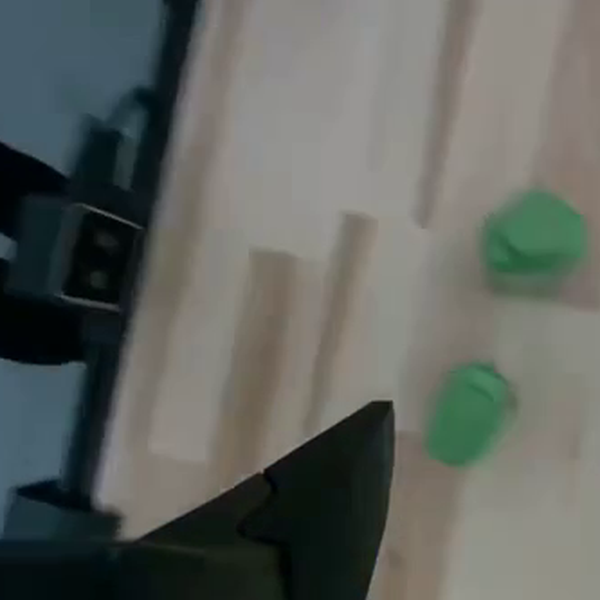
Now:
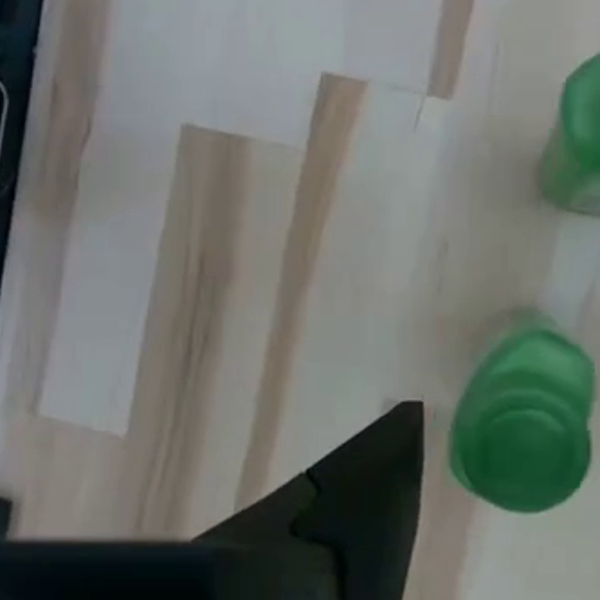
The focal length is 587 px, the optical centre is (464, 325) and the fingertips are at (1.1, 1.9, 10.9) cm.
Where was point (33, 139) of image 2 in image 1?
[150, 264]
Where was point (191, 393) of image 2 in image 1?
[257, 432]
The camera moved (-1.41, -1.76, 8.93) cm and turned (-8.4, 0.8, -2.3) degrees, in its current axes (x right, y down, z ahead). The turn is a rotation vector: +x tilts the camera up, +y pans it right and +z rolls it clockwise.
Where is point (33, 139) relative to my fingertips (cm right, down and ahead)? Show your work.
Same point in image 1: (150, 264)
Lens distortion: small
With the camera's turn undone = (150, 264) rotated by (8.4, -0.8, 2.3) degrees = (135, 161)
Parallax in x = 135 - 33 = 102 px
Pixels from centre = 135 - 464 = -329 px
Depth = (focal length · move right - pixels from centre · move ahead) / parallax = (587 · (-1.41) - (-329) · 8.93) / 102 = (-827.67 - (-2937.97)) / 102 = 2110.3 / 102 = 20.7 cm
Right of the camera ≈ -15.4 cm
Down from the camera ≈ -6.6 cm
From the fingertips = (right, down, depth) - fingertips = (-15.4, -6.6, 20.7) - (1.1, 1.9, 10.9) = (-16.5, -8.5, 9.8) cm
Is that point where the fingertips would close? no
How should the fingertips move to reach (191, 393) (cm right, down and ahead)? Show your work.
Same point in image 1: (257, 432)
Lens distortion: small
With the camera's turn undone = (257, 432) rotated by (8.4, -0.8, 2.3) degrees = (248, 337)
Parallax in x = 248 - 191 = 57 px
Pixels from centre = 248 - 464 = -216 px
Depth = (focal length · move right - pixels from centre · move ahead) / parallax = (587 · (-1.41) - (-216) · 8.93) / 57 = (-827.67 - (-1928.88)) / 57 = 1101.21 / 57 = 19.3 cm
Right of the camera = (x - centre x) · depth / focal length = (191 - 464) · 19.3 / 587 = -9.0 cm
Down from the camera = (y - centre y) · depth / focal length = (393 - 325) · 19.3 / 587 = 2.2 cm
From the fingertips = (right, down, depth) - fingertips = (-9.0, 2.2, 19.3) - (1.1, 1.9, 10.9) = (-10.1, 0.3, 8.4) cm
Is that point where the fingertips would close? no
